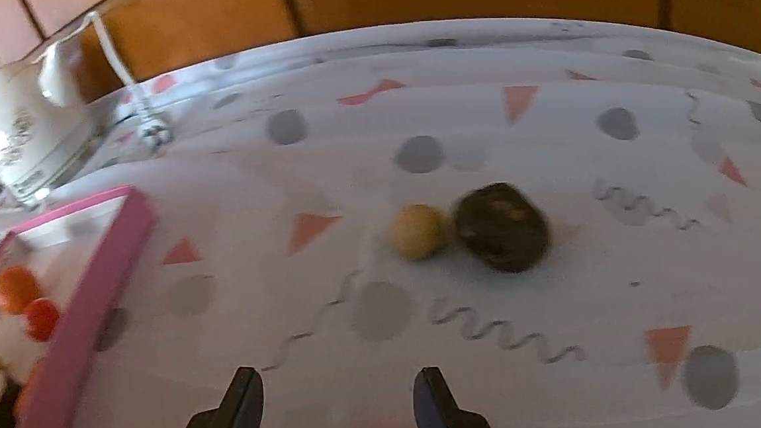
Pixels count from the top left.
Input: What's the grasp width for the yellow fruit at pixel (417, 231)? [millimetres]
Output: Close to 28 millimetres.
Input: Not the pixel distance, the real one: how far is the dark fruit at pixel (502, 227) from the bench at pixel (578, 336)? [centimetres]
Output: 5.7 centimetres or so.
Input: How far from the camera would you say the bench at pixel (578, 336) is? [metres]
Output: Somewhere near 0.144 metres.
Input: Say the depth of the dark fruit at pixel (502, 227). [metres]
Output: It's 0.163 metres away.
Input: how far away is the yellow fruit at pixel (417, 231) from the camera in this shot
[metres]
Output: Looks like 0.183 metres.
